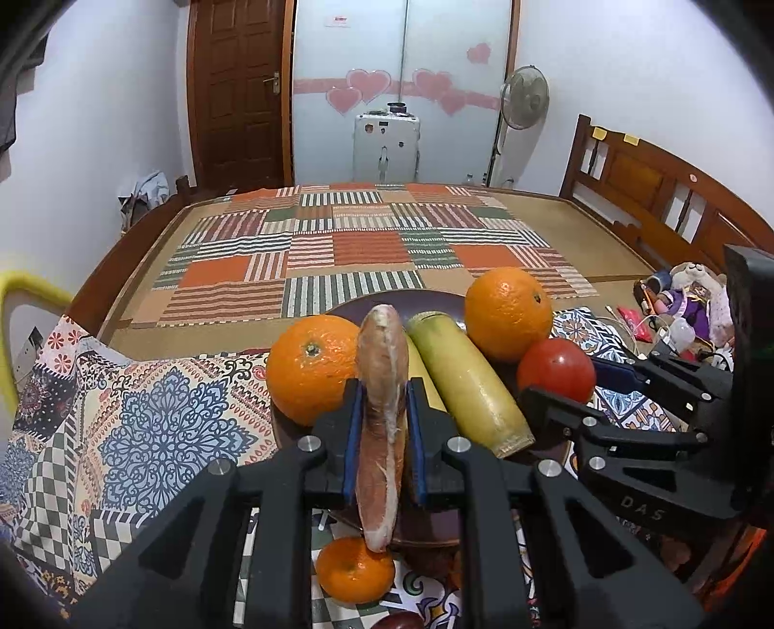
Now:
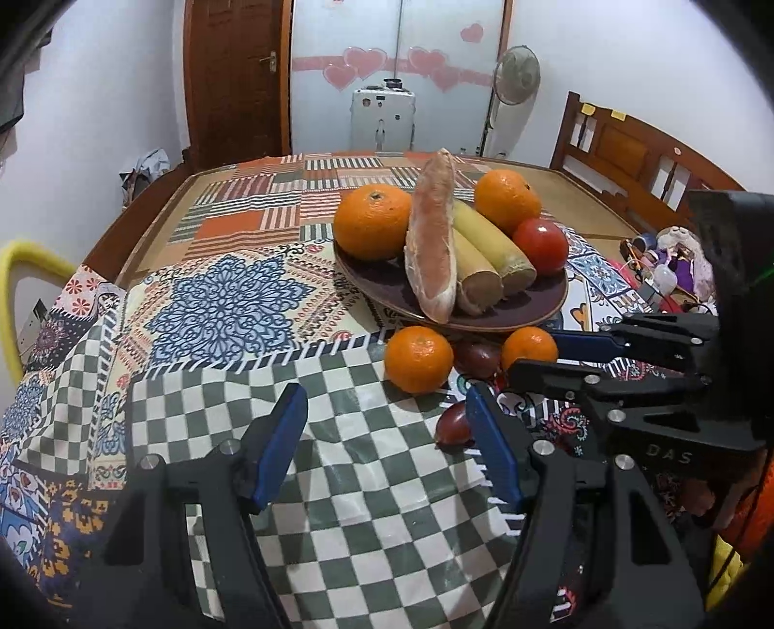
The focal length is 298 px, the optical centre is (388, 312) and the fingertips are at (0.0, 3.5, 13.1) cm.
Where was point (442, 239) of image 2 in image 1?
[378, 459]
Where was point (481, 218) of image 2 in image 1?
[470, 351]
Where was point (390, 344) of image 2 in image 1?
[318, 562]
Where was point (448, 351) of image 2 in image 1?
[386, 569]
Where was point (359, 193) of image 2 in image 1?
[294, 342]
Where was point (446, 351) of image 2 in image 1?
[384, 571]
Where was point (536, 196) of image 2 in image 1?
[546, 311]
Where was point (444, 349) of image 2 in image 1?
[380, 570]
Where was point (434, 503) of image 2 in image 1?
out of view
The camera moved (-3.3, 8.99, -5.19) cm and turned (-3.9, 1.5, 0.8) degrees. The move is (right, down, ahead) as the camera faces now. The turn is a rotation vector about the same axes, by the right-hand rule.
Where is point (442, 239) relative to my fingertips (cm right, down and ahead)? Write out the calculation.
Same point in image 1: (378, 459)
Lens distortion: small
Corrected for the turn = (378, 459) rotated by (3.9, -1.5, -0.8) degrees = (372, 435)
Disparity in y = 435 - 239 = 196 px
Pixels from centre = 435 - 312 = 123 px
Depth = (focal length * move down - pixels from centre * move ahead) / disparity = (298 * 8.99 - 123 * (-5.19)) / 196 = (2679.02 - (-638.37)) / 196 = 3317.39 / 196 = 16.9 cm
Right of the camera ~ 3.2 cm
Down from the camera ~ -4.2 cm
Offset = (right, down, depth) - fingertips = (3.2, -4.2, 16.9) - (0.0, 3.5, 13.1) = (3.2, -7.7, 3.8) cm
Would closing now pinch that exact spot? no
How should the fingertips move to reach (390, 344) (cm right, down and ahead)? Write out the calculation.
Same point in image 1: (318, 562)
Lens distortion: too large to triangulate
Estimated depth ~ 15.4 cm
Right of the camera = (x - centre x) * depth / focal length = (390 - 388) * 15.4 / 298 = 0.1 cm
Down from the camera = (y - centre y) * depth / focal length = (344 - 312) * 15.4 / 298 = 1.7 cm
Offset = (right, down, depth) - fingertips = (0.1, 1.7, 15.4) - (0.0, 3.5, 13.1) = (0.1, -1.8, 2.3) cm
Would closing now pinch that exact spot? no
